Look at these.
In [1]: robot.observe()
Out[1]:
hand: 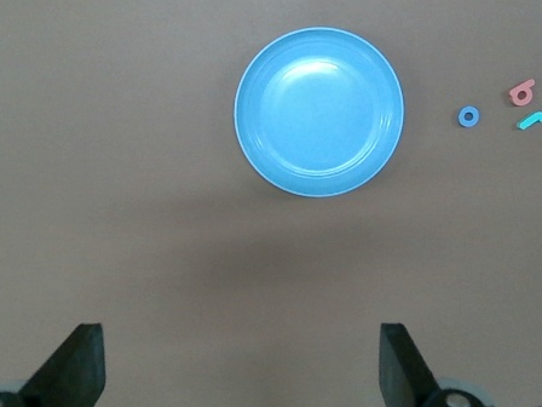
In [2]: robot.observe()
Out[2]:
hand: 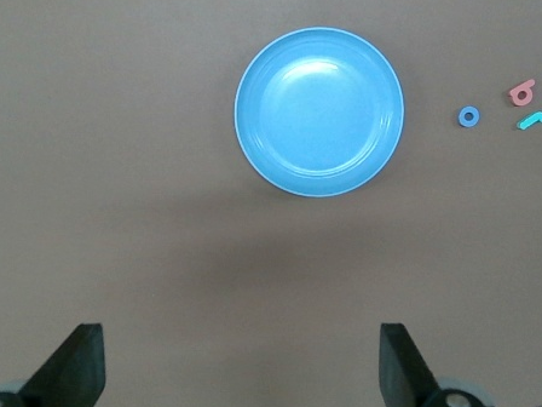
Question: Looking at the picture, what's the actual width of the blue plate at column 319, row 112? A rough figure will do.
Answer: 20 centimetres

